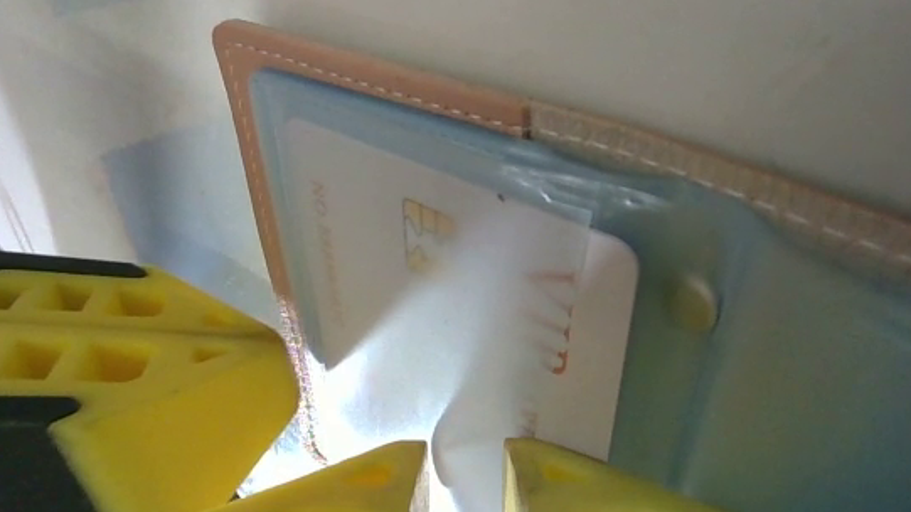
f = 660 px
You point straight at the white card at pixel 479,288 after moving 0.0 inches to the right and 1.2 inches up.
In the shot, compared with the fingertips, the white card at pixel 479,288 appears higher.
